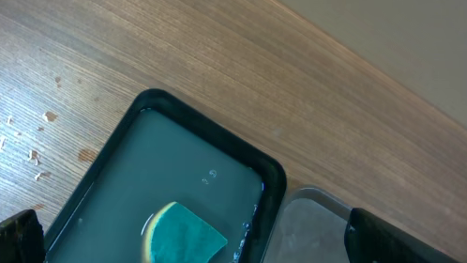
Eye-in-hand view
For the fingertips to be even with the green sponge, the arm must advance 5.2 inches.
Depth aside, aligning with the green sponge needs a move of 0.4 inches left and 6.1 inches down.
